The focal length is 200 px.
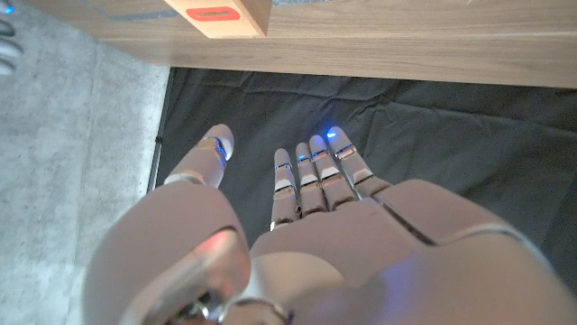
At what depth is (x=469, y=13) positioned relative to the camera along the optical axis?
0.27 meters

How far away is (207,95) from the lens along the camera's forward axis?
699 millimetres

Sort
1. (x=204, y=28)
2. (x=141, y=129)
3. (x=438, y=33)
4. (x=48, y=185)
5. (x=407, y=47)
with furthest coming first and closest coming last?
(x=141, y=129)
(x=48, y=185)
(x=407, y=47)
(x=438, y=33)
(x=204, y=28)

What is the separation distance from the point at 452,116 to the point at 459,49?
0.17m

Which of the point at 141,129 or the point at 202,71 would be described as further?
the point at 141,129

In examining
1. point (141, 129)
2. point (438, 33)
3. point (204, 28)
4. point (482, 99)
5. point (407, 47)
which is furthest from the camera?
point (141, 129)

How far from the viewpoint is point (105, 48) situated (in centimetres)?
65.6

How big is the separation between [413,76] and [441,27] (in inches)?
6.70

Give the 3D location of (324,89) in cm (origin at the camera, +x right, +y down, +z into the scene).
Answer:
(11.2, -20.0, 55.9)

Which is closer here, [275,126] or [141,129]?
[275,126]

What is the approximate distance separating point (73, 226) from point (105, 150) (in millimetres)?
250

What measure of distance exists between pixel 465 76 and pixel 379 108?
0.17m

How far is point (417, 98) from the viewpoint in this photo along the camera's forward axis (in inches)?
19.07

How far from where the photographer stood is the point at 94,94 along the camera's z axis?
652 mm

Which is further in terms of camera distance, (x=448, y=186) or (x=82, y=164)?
(x=82, y=164)

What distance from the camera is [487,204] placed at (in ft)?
1.49

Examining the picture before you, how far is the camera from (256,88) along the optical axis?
0.63 metres

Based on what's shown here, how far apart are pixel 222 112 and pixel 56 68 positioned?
0.46 metres

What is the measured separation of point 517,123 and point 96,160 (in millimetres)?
1174

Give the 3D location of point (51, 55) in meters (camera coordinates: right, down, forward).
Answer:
(-0.643, -0.285, 0.556)

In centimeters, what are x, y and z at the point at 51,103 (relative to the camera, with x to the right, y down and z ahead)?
(-66.4, -16.9, 57.4)

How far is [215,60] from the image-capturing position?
23.47 inches

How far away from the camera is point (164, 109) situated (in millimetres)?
779
